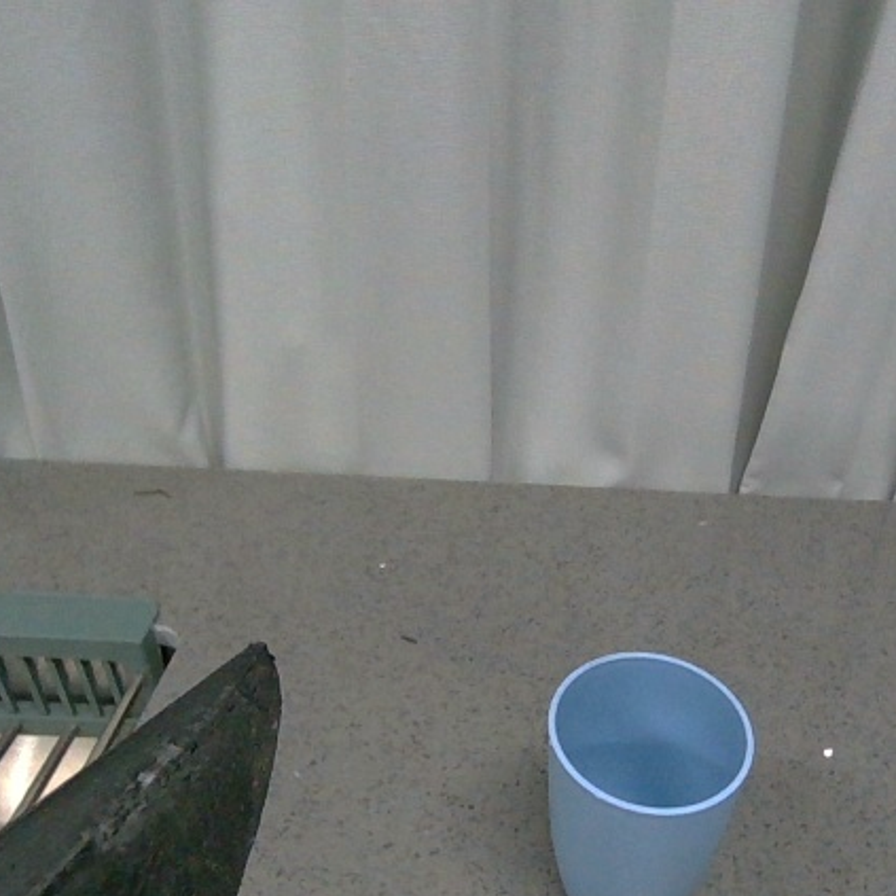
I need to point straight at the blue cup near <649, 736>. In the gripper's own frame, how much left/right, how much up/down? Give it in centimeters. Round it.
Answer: 4 centimeters right / 20 centimeters down
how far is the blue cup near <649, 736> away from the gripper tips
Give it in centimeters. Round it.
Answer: 28 centimeters
